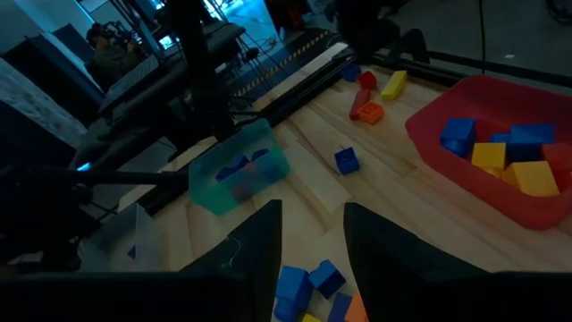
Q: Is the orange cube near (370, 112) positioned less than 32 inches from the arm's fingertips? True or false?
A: True.
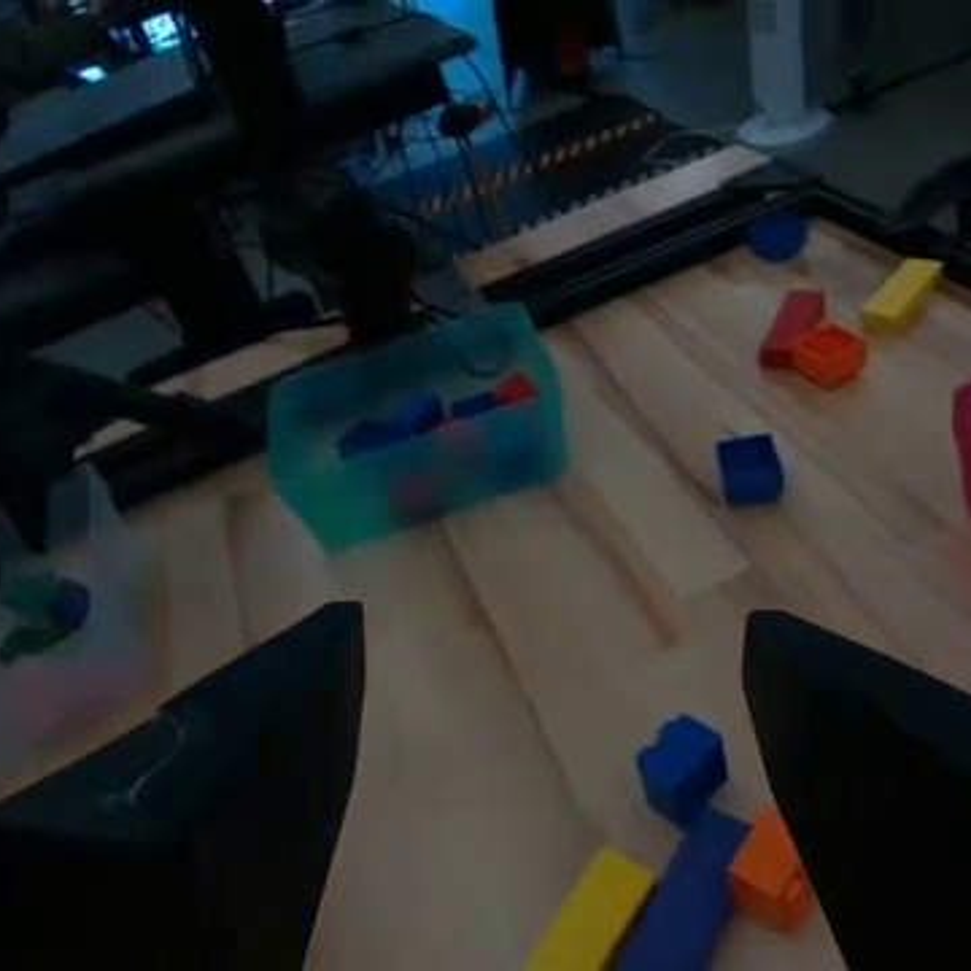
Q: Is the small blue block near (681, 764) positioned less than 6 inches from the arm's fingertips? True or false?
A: False.
